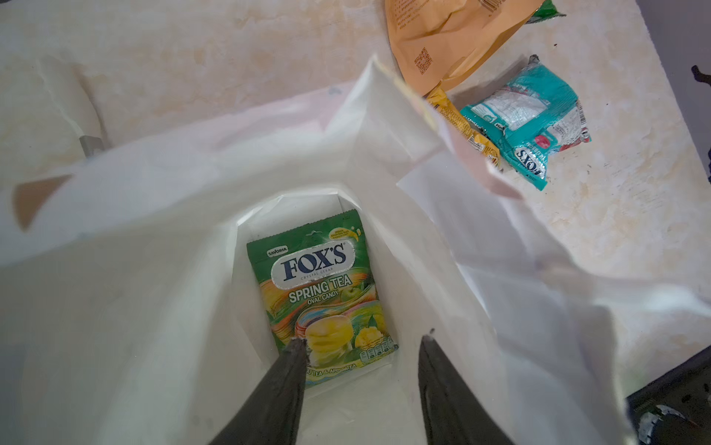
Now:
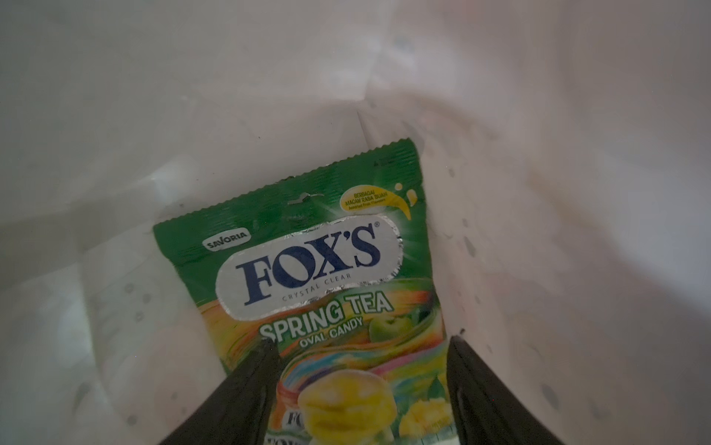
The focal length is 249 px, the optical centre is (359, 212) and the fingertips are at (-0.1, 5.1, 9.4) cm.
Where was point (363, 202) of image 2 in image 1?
[338, 235]
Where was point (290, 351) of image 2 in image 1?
[303, 306]
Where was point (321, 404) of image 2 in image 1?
[317, 334]
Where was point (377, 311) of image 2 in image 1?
[345, 285]
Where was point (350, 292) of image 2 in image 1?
[332, 276]
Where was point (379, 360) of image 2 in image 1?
[345, 309]
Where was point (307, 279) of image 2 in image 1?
[313, 269]
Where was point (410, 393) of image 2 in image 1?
[360, 323]
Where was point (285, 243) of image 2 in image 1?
[303, 252]
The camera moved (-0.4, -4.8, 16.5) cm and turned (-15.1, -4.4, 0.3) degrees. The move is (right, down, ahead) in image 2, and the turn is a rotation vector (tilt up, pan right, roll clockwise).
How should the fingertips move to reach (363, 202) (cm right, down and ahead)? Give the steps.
In image 1: (338, 235)
Lens distortion: small, but non-square pixels can throw off triangulation
Depth ≈ 12.3 cm
Right of the camera = (x − centre x) × depth / focal length = (363 − 359) × 12.3 / 249 = 0.2 cm
Down from the camera = (y − centre y) × depth / focal length = (202 − 212) × 12.3 / 249 = -0.5 cm
From the fingertips = (right, down, depth) − fingertips = (0.2, -0.5, 12.3) − (-0.1, 5.1, 9.4) = (0.3, -5.6, 2.9) cm
Would closing now pinch that exact spot? no
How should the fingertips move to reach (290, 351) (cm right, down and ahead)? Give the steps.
In image 1: (303, 306)
Lens distortion: small
Without the rotation = (303, 306) rotated by (15.1, 4.4, -0.3) degrees = (326, 236)
Disparity in y = 236 − 351 = -115 px
Pixels from centre = 236 − 212 = 24 px
Depth = (focal length × move down − pixels from centre × move ahead) / disparity = (249 × (-4.8) − 24 × 16.5) / (-115) = (-1195.2 − 396) / (-115) = -1591.2 / (-115) = 13.8 cm
Right of the camera ≈ -3.8 cm
Down from the camera ≈ 7.2 cm
From the fingertips = (right, down, depth) − fingertips = (-3.8, 7.2, 13.8) − (-0.1, 5.1, 9.4) = (-3.7, 2.1, 4.4) cm
Would closing now pinch that exact spot? no
